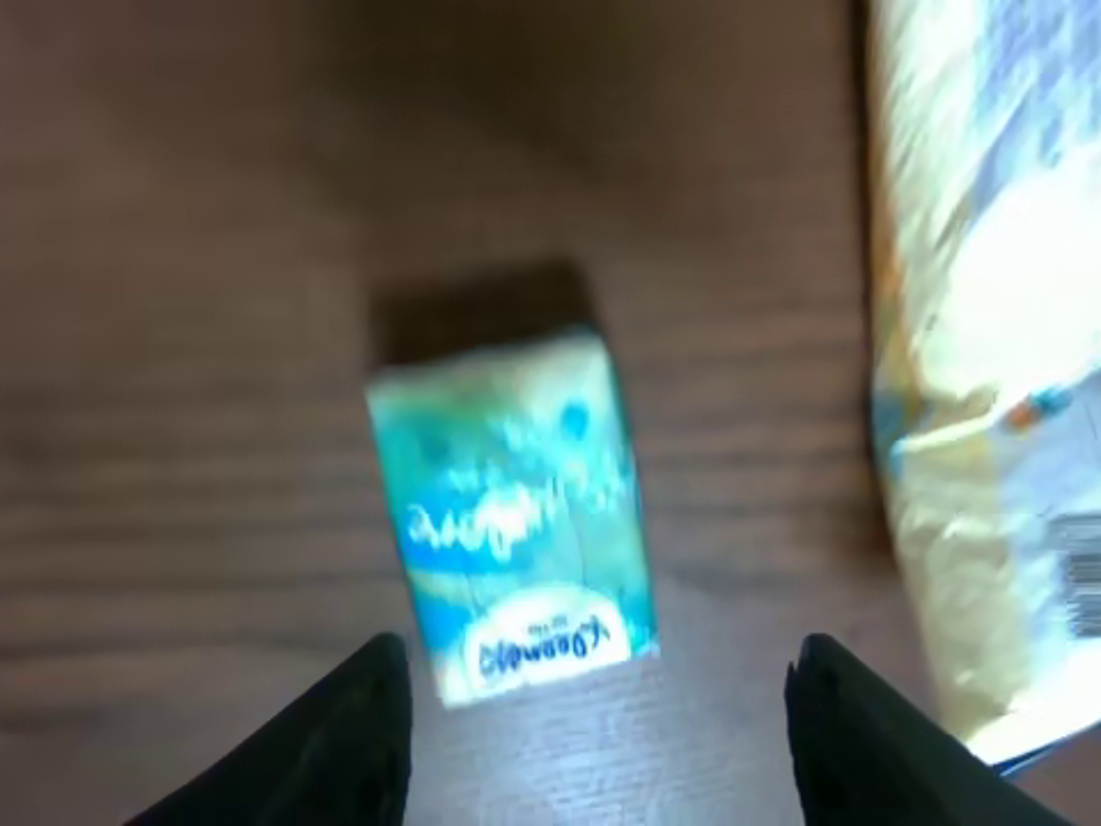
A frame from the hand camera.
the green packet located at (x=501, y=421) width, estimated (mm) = 48
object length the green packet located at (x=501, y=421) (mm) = 68
